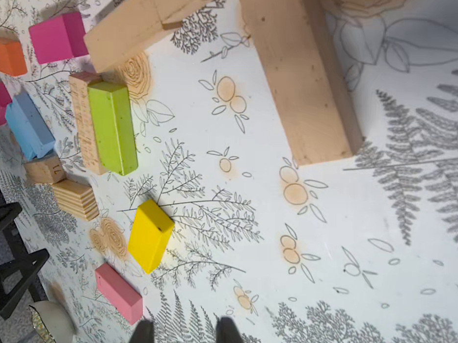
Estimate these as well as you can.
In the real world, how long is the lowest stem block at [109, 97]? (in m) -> about 0.064 m
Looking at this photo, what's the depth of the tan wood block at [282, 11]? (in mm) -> about 125 mm
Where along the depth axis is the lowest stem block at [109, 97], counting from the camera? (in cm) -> about 22.2 cm
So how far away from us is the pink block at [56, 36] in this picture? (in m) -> about 0.241 m
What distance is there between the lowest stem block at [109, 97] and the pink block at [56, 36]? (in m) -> about 0.065 m
